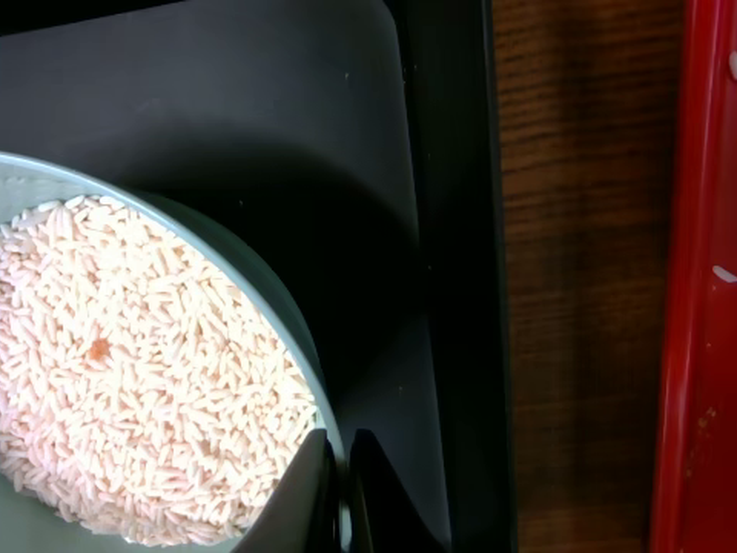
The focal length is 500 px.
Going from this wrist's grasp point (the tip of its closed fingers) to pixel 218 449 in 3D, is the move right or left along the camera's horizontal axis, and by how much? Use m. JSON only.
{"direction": "left", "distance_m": 0.031}

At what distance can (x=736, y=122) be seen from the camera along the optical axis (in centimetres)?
10.9

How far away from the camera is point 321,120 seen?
0.11 meters

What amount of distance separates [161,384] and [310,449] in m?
0.05

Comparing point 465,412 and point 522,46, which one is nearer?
point 522,46

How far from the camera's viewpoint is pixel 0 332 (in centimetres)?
11.8

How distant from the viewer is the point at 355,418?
0.14 m

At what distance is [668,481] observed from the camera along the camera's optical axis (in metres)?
0.12

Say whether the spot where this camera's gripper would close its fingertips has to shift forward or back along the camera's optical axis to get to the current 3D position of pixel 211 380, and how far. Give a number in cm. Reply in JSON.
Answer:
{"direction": "forward", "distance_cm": 2.2}

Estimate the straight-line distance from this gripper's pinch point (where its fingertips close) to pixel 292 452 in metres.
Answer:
0.03

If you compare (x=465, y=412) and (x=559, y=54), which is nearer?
(x=559, y=54)

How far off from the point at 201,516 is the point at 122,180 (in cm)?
8.6

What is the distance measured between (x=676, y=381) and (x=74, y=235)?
145 millimetres

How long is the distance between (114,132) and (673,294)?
136mm

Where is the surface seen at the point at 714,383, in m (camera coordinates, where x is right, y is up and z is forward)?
(0.086, -0.027, 0.127)

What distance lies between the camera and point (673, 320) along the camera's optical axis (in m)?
0.12

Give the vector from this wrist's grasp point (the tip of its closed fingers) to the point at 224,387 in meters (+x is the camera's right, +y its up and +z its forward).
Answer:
(-0.029, 0.008, 0.022)

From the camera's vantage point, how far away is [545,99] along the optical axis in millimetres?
110

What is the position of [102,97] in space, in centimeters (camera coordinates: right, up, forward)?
(-6.3, 4.2, 11.3)

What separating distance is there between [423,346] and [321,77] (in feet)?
0.23

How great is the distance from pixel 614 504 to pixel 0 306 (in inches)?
6.62

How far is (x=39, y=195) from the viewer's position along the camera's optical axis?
0.11 m

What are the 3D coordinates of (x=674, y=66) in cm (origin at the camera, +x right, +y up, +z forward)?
(6.4, 4.4, 10.7)

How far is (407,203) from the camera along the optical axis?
11.7 centimetres
